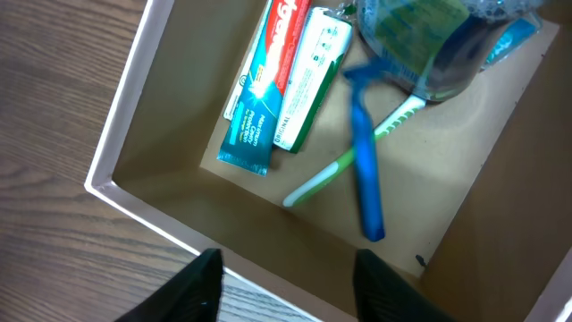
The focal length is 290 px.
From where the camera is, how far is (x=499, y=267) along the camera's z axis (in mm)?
129

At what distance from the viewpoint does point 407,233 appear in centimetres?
20.0

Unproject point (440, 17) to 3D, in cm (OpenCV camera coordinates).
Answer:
(6.0, -5.5, 11.1)

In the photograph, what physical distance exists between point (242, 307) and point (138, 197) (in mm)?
141

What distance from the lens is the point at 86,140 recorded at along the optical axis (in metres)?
0.251

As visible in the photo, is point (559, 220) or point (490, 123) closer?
point (559, 220)

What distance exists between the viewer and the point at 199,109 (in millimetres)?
189

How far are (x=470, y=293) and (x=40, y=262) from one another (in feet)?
1.133

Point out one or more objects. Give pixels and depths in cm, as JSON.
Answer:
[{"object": "toothpaste tube", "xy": [264, 89], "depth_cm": 17.3}, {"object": "green toothbrush", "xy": [335, 172], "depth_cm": 19.8}]

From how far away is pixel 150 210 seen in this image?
0.132 m

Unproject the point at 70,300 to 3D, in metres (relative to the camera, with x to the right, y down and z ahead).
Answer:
(-0.197, 0.130, 0.265)

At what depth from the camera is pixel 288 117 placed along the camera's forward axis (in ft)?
0.609

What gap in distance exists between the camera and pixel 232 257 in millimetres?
127

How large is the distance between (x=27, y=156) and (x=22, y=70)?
0.255 ft

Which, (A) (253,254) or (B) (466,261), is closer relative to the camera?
(A) (253,254)

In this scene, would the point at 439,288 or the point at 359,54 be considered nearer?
the point at 439,288

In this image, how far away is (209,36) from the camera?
0.534 feet
